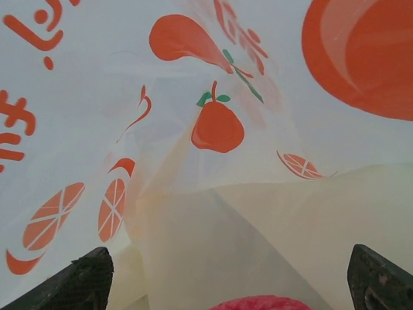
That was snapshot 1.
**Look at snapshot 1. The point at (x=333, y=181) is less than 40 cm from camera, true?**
Yes

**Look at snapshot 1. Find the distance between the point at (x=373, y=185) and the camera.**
About 21.8 cm

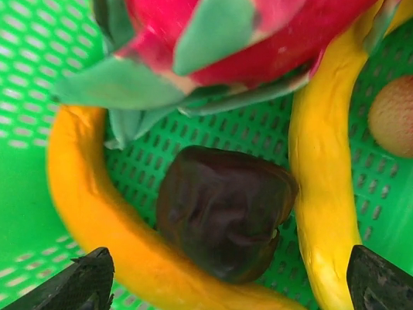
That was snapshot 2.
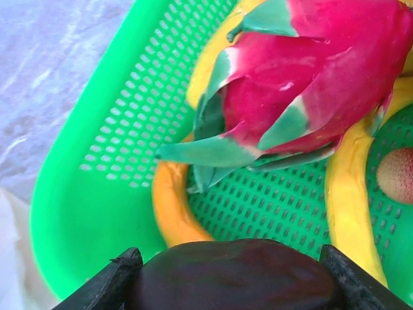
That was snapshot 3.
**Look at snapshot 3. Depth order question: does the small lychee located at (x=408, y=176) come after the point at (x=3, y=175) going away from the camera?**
No

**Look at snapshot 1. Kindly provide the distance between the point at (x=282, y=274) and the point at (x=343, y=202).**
About 7.1 cm

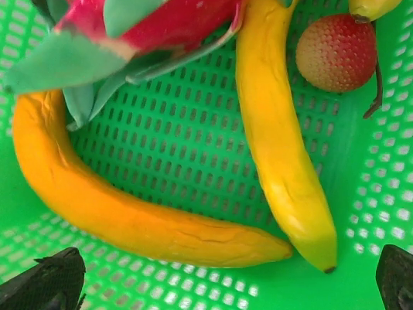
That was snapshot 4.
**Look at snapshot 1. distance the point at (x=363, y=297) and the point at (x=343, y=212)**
About 14.1 cm

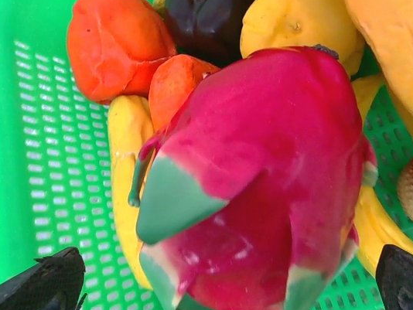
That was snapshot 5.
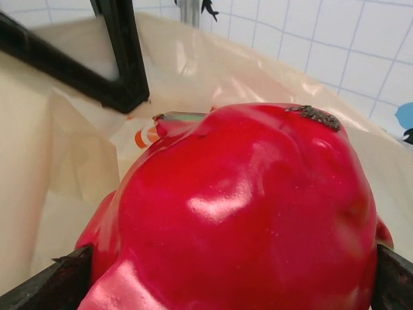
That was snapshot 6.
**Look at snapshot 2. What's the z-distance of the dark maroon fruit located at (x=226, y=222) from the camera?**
About 11.0 cm

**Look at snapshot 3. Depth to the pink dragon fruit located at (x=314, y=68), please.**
About 14.8 cm

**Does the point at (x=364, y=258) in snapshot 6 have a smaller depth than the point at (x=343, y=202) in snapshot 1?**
Yes

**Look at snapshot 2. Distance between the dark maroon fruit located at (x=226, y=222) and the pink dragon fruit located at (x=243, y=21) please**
About 6.7 cm

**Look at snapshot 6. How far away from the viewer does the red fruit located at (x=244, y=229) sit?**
About 6.9 cm

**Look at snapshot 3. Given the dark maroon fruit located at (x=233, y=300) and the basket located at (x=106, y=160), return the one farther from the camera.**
The basket

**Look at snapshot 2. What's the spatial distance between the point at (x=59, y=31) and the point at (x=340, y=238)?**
About 17.2 cm

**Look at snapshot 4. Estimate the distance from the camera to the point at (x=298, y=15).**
About 17.2 cm

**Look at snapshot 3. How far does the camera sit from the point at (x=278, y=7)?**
About 14.7 cm

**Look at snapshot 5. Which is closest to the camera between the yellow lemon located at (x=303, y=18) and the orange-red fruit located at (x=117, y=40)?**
The yellow lemon

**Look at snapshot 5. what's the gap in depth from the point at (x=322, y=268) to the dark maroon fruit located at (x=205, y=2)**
About 7.5 cm

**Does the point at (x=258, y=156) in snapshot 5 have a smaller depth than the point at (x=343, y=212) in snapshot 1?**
Yes

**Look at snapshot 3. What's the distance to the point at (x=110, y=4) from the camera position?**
About 36.7 cm

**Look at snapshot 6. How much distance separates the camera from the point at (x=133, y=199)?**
About 7.7 cm

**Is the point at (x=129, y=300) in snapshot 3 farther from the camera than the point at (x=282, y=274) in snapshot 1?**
No

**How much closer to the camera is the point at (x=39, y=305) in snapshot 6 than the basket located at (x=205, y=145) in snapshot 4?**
11.5 cm

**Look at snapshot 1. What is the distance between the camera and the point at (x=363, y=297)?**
About 8.2 cm

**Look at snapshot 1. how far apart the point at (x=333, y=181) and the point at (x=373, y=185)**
About 3.0 cm

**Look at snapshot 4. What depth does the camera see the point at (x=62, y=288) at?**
About 8.6 cm

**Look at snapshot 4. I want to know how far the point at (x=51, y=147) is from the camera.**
About 17.8 cm

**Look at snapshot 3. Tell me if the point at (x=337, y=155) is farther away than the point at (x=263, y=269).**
Yes

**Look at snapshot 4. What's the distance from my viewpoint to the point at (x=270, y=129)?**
About 14.8 cm

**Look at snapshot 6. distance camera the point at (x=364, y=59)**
About 51.1 cm

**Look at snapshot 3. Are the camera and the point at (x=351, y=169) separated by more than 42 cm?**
No

